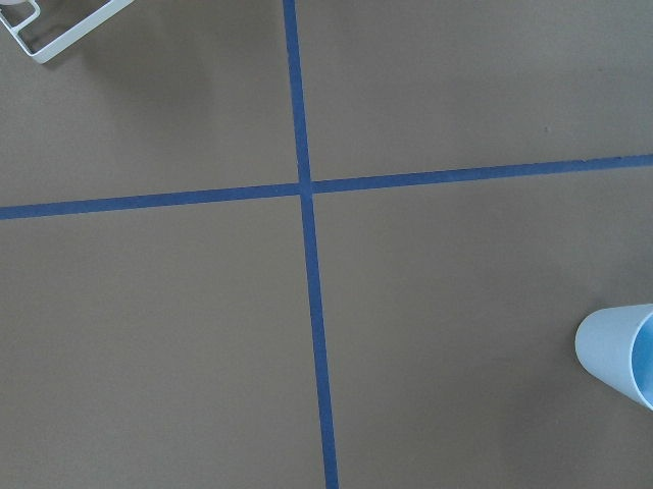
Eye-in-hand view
In this image, the depth of point (x=254, y=446) is roughly 374mm.
The z-distance from the camera to point (x=382, y=234) is 387mm.
The depth of point (x=289, y=376) is 378mm.
The estimated depth of point (x=267, y=278) from the camera is 381mm.
Point (x=289, y=376) and point (x=229, y=110) sit about 220mm from each other.
From the viewpoint of this photo, point (x=274, y=318) is 380mm away.
Measured in 3D, the distance from point (x=274, y=318) to point (x=254, y=446) is 102mm.
Relative to the camera, point (x=229, y=110) sits at a depth of 387mm.
